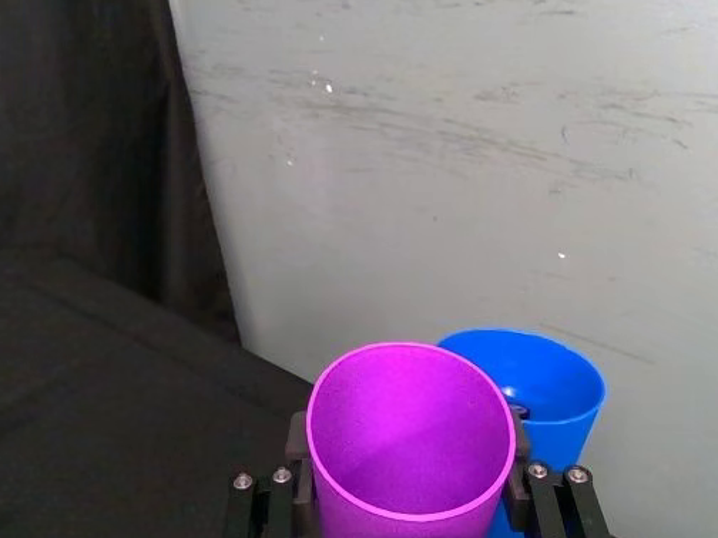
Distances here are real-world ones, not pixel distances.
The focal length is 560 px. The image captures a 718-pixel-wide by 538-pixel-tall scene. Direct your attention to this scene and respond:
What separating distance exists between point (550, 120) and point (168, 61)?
1.898ft

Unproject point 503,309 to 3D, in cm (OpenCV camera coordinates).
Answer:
(17.0, 4.7, 66.1)

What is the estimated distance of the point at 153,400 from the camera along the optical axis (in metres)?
0.466

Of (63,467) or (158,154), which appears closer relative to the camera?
(63,467)

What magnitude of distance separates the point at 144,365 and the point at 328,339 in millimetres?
427

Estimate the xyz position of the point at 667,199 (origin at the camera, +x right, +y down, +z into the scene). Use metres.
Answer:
(0.275, -0.062, 0.494)

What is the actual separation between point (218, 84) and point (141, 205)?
0.219 meters

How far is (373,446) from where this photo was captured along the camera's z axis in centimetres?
17.4

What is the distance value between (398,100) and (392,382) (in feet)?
1.731

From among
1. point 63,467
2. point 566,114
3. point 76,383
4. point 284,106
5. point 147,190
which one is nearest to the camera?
point 63,467

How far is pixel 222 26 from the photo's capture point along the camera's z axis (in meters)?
0.783

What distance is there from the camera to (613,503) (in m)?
0.670

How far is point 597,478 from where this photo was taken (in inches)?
26.41

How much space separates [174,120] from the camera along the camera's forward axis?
85.8cm

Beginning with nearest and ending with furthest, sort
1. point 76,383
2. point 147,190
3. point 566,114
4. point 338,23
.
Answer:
point 76,383, point 566,114, point 338,23, point 147,190

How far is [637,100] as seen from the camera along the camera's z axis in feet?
1.568

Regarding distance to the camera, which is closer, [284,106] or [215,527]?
[215,527]

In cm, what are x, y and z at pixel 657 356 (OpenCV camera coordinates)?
(29.9, 8.8, 56.0)

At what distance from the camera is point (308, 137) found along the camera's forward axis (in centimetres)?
75.9

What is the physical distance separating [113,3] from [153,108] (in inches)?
5.94

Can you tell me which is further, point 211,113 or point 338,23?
point 211,113

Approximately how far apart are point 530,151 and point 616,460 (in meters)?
0.368

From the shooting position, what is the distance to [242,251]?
96.7cm
